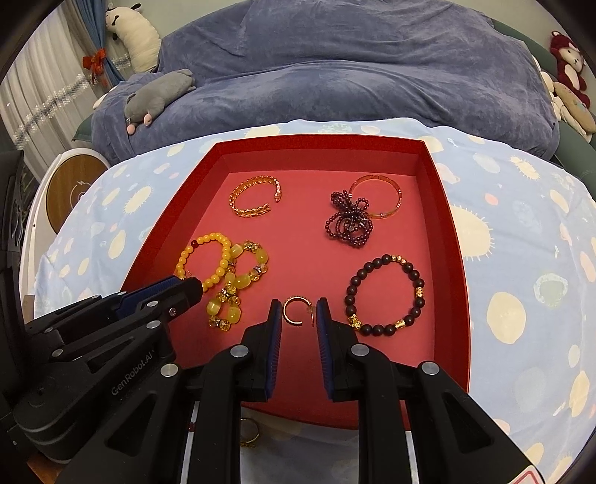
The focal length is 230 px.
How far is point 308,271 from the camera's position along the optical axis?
184 mm

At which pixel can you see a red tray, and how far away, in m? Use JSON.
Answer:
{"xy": [453, 238], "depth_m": 0.126}

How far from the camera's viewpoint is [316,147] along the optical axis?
0.230 m

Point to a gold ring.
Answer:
(248, 432)

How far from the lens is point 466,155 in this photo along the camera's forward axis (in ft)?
0.789

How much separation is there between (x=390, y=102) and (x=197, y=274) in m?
0.736

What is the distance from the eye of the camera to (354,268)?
178 mm

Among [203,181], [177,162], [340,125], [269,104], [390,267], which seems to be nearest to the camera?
[390,267]

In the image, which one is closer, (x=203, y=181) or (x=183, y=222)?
(x=183, y=222)

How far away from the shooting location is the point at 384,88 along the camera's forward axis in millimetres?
572

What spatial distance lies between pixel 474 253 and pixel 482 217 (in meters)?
0.054

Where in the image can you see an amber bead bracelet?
[242, 287]

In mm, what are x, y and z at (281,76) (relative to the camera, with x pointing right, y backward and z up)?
(-70, -705, 670)

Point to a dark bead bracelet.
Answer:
(386, 294)

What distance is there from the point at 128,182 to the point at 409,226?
494mm

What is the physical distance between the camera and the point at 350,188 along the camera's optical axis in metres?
0.226

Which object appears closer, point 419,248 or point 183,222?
point 419,248

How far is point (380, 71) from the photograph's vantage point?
23.99 inches

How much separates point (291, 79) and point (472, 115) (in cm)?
65.3

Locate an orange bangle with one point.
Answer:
(376, 196)

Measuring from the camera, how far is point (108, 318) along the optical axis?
10.5 centimetres

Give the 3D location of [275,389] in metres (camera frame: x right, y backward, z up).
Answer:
(-0.016, -0.135, -0.094)

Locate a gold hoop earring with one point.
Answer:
(296, 311)
